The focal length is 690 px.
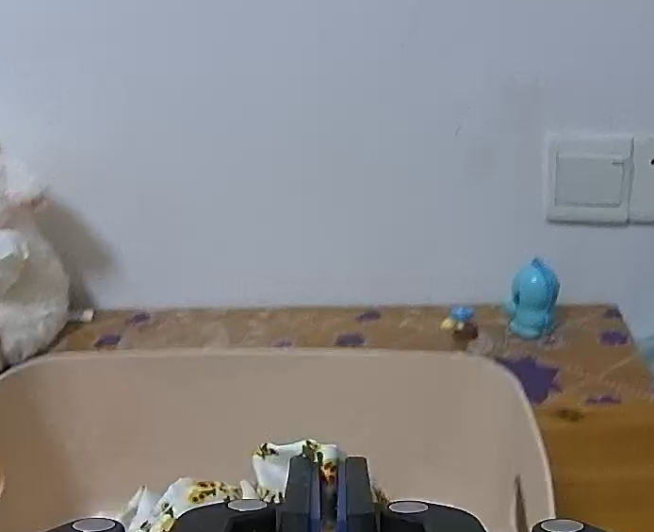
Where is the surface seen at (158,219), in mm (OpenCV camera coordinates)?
(-178, -50, 733)

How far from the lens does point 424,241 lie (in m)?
0.705

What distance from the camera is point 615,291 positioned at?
0.694 m

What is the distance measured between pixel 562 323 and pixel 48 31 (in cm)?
60.2

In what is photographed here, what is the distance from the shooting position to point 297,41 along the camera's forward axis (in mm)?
652

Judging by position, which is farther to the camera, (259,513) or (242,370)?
(242,370)

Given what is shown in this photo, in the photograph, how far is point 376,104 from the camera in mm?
664

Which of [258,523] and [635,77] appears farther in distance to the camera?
[635,77]

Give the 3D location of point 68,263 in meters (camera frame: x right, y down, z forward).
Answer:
(-0.294, -0.005, 0.767)

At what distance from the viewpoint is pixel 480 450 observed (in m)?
0.362

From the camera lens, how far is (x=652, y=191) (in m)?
0.648

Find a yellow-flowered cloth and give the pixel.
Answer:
[220, 496]

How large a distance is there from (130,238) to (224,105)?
0.181 metres

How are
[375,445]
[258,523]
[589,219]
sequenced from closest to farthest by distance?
[258,523] < [375,445] < [589,219]

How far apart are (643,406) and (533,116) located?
0.292m

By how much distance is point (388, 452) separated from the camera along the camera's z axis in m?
0.387

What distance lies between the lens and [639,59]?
2.007 feet

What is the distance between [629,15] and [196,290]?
528 mm
